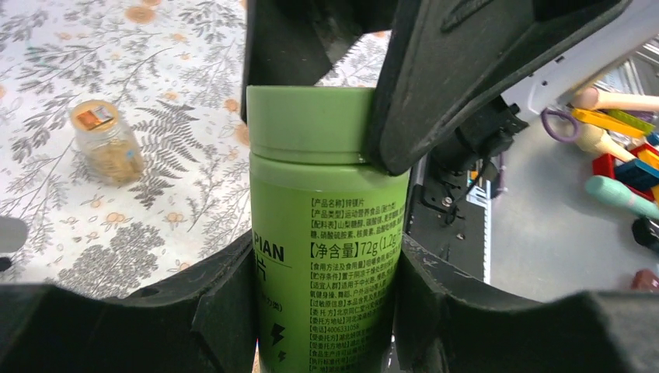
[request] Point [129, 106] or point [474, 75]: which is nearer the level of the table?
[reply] point [129, 106]
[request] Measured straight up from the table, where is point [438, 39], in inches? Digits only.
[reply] 13.6
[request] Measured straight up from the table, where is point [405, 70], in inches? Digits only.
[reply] 13.4
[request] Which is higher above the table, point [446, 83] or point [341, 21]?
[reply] point [446, 83]
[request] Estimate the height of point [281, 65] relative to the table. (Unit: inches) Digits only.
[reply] 11.0
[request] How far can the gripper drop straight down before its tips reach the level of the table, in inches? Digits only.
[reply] 9.8
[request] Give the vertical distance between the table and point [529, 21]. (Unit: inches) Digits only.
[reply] 13.6
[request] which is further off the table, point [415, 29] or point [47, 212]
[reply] point [415, 29]
